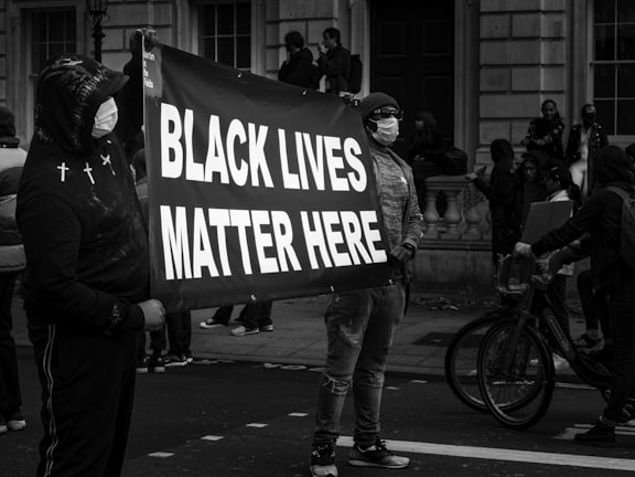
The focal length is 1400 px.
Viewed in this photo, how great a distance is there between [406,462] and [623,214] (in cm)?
212

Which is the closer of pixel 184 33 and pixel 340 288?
pixel 340 288

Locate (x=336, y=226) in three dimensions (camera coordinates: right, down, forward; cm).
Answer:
(10, -6, 729)

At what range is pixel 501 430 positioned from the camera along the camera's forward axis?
9.06 meters

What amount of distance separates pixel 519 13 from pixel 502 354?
14.2 m

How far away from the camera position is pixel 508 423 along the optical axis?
9.05 m

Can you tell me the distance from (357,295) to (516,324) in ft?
5.88

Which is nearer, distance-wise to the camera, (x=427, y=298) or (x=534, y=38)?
(x=427, y=298)

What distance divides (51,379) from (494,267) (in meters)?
12.9

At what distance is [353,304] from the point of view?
24.9 feet

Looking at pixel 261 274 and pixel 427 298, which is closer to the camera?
pixel 261 274

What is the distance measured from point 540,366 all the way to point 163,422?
2.50 m

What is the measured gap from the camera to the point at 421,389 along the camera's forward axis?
1095 cm

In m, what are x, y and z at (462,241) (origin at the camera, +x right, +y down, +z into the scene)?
(1.87, 0.04, 18.08)

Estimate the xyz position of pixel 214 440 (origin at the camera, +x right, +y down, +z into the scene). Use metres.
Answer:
(-0.64, 1.25, 8.66)

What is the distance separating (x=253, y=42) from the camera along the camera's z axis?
24668 millimetres

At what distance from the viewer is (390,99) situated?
7911mm

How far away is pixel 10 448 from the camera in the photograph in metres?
8.37

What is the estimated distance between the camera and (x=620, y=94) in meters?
22.4

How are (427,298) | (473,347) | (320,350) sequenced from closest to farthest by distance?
(473,347), (320,350), (427,298)

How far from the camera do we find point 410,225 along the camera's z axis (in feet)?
26.0

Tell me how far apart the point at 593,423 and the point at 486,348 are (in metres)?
0.96

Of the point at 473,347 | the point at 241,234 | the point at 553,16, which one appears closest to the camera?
the point at 241,234
